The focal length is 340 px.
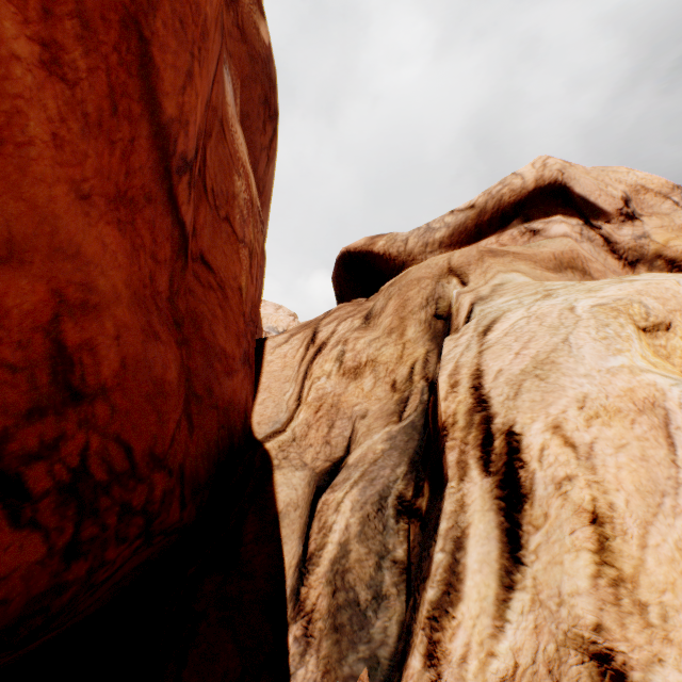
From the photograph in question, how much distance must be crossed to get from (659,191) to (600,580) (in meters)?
10.6

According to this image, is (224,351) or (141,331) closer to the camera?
(141,331)

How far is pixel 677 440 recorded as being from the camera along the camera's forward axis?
2551 mm

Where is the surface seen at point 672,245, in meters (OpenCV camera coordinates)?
(7.44, -2.14, 7.64)

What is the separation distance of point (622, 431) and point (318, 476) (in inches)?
142

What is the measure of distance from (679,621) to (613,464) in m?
0.86

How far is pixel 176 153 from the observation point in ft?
8.41

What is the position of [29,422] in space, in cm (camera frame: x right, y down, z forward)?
(-212, 55, 232)

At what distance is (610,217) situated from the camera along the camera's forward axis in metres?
7.93

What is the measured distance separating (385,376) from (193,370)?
3.09 m

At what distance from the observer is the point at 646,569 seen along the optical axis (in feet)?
6.71

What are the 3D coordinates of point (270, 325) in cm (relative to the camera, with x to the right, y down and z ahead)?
(-894, -195, 4303)

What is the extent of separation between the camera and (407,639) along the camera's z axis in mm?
2547

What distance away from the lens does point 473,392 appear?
328 centimetres

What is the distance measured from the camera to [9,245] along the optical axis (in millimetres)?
1766

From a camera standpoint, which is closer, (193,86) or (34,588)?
(193,86)

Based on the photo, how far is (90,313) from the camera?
2.34 m

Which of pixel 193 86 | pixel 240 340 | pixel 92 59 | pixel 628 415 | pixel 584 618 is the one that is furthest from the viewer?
pixel 240 340

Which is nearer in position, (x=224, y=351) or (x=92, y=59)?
(x=92, y=59)

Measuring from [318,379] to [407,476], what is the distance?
2.41 m

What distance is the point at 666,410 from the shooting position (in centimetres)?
271

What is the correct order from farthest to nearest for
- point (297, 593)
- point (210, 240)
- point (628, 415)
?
point (210, 240) → point (297, 593) → point (628, 415)

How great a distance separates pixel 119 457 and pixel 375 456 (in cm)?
298
